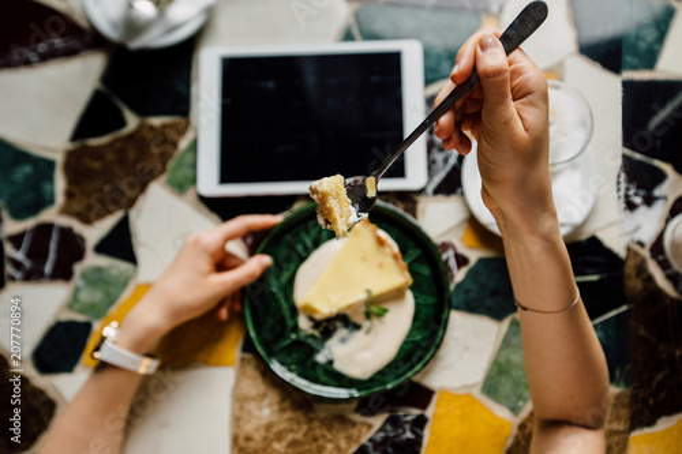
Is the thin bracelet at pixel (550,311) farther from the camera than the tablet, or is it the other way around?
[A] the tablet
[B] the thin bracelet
[A] the tablet
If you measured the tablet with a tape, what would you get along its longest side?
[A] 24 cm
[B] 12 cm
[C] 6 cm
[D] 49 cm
[A] 24 cm
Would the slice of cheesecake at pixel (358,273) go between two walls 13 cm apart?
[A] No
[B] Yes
[B] Yes
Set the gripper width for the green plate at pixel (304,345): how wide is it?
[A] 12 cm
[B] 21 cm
[B] 21 cm
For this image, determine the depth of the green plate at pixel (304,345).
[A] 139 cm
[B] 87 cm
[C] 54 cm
[B] 87 cm
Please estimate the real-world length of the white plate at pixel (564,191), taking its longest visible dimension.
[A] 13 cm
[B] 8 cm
[A] 13 cm
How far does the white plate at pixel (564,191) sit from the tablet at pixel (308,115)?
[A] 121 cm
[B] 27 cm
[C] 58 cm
[B] 27 cm
